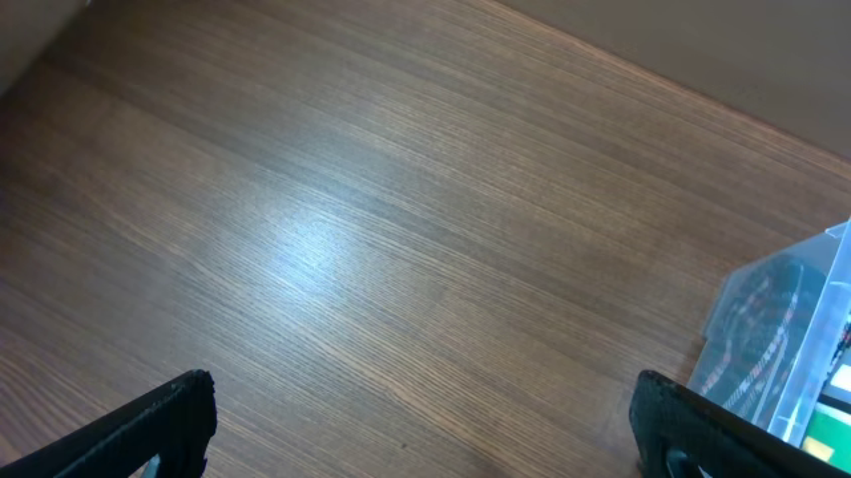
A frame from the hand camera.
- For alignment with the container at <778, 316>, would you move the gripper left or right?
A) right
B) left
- A)
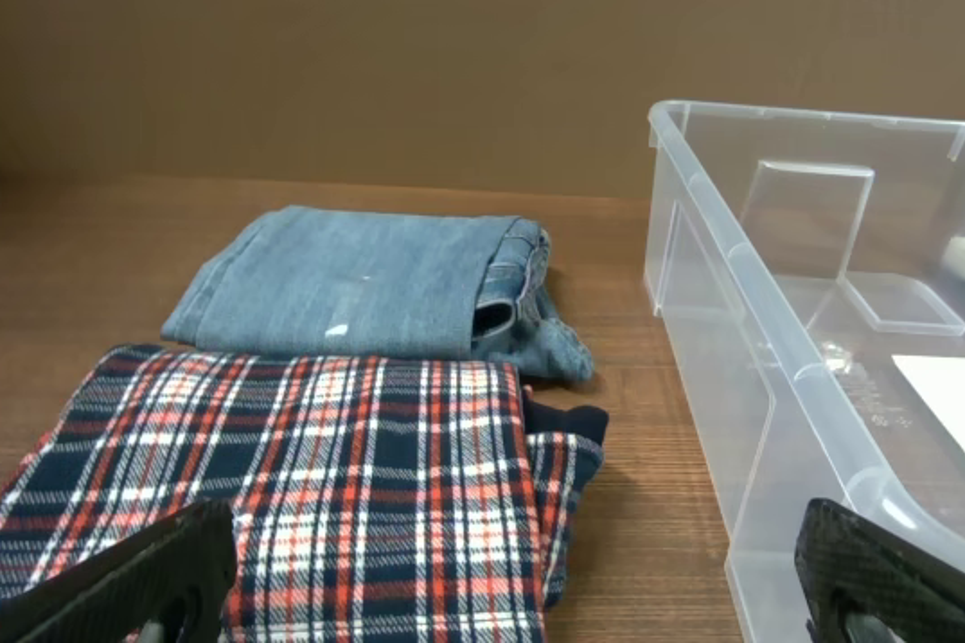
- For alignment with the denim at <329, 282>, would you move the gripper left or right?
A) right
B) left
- B)
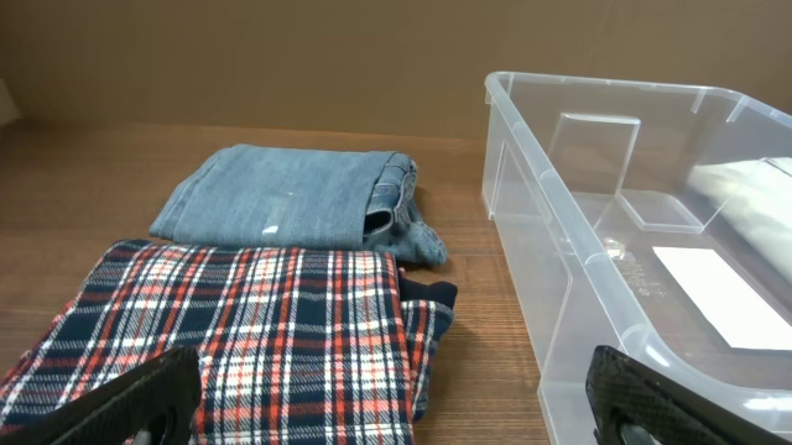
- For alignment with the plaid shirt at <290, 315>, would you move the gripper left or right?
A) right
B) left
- B)
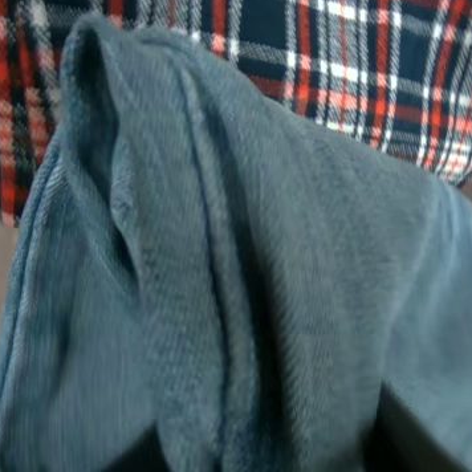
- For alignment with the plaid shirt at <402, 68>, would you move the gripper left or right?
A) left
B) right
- B)
